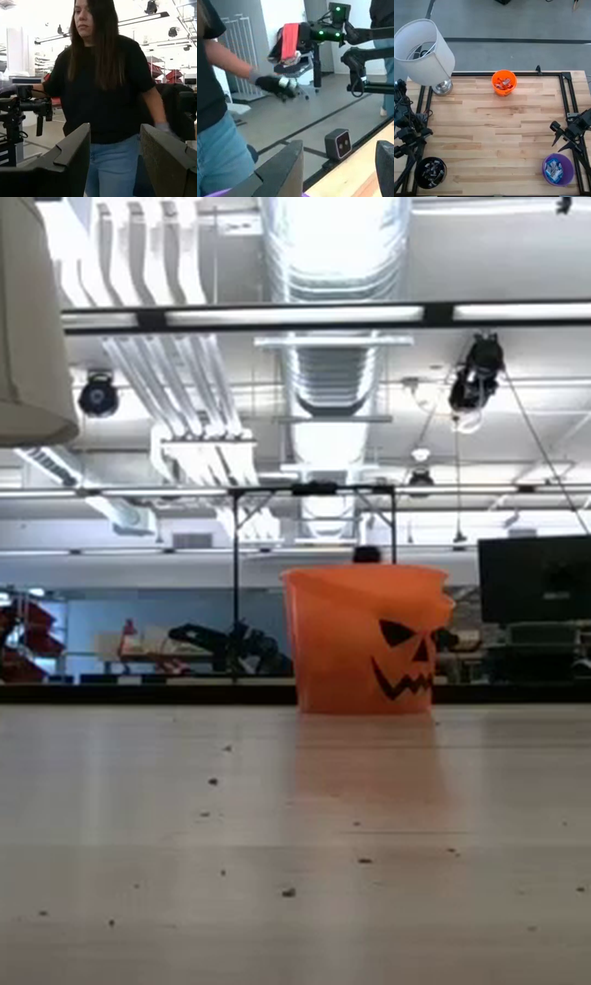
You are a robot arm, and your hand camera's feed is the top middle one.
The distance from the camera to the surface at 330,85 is 16ft.
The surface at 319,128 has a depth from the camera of 10ft.
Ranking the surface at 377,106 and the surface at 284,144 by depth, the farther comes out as the surface at 377,106.
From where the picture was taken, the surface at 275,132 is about 10ft away.
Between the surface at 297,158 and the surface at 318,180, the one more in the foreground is the surface at 297,158.
